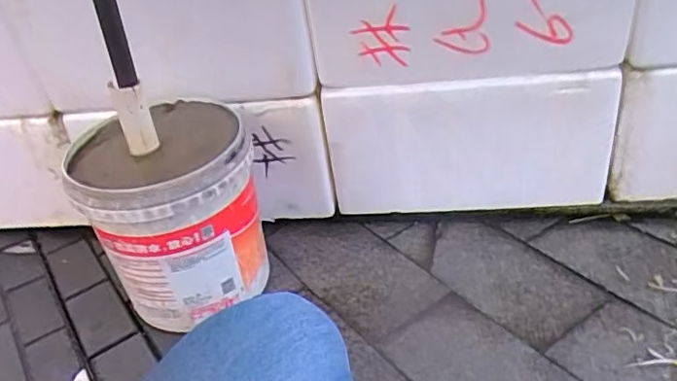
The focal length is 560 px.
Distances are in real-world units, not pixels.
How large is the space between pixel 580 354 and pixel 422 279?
12.71 inches

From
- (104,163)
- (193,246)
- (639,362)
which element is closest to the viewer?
(639,362)

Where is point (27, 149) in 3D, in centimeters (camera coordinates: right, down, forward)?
(-81.6, -10.9, 147.7)

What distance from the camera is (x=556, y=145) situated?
1191 millimetres

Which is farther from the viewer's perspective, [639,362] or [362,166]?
[362,166]

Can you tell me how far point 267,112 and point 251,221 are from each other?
1.163 ft

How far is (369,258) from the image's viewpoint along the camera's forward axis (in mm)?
1242

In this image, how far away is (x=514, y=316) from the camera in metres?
1.035

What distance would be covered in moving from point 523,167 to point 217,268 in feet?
2.243

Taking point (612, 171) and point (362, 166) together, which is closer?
point (612, 171)

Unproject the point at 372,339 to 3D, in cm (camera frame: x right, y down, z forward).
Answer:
(6.1, 27.4, 103.0)

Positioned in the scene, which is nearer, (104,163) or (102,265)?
(104,163)

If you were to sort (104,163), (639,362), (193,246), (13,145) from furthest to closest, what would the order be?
(13,145) > (104,163) > (193,246) > (639,362)

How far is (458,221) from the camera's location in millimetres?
1296

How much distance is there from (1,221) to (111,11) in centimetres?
88.7

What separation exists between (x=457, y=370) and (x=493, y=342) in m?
0.086

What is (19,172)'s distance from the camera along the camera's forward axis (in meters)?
1.501

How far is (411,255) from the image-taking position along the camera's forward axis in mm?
1249

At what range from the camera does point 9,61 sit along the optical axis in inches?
52.69

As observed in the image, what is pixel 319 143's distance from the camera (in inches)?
52.63

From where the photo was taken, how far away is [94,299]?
1291mm

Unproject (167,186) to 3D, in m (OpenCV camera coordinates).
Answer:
(-0.296, -0.008, 0.974)

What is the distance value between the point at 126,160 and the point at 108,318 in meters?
0.371
